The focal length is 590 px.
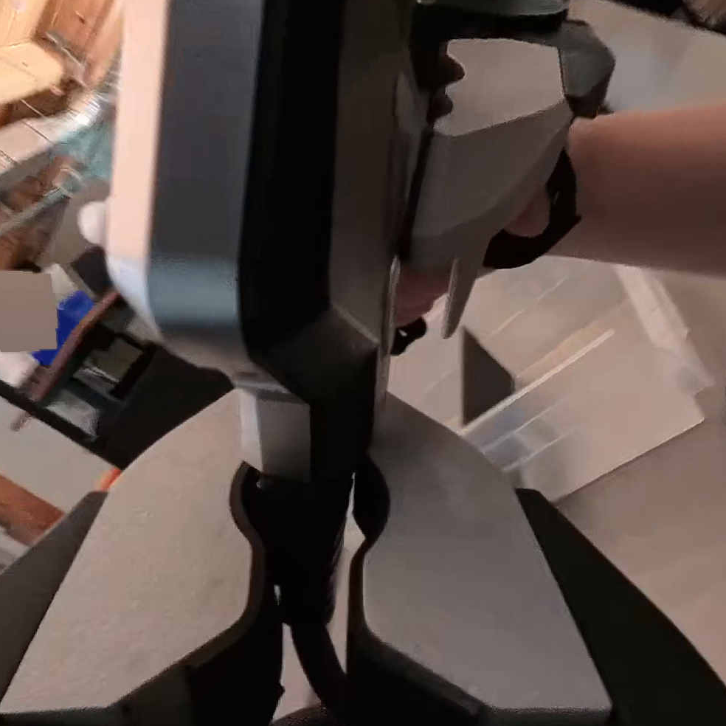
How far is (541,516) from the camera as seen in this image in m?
0.090

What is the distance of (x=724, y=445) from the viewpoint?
0.369 meters

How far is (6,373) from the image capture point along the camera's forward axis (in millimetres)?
2518

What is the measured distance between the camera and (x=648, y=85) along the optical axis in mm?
910

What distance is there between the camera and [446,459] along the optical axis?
0.101 metres

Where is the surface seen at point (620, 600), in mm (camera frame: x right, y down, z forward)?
(32, 31, 75)

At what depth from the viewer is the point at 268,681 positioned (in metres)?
0.074

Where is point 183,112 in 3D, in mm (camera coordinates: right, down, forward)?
(-14, -19, 47)

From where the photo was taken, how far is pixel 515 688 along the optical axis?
0.063m

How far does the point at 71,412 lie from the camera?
308.6cm

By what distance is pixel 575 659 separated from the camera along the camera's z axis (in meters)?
0.067

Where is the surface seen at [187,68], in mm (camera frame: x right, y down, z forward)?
(-14, -22, 47)
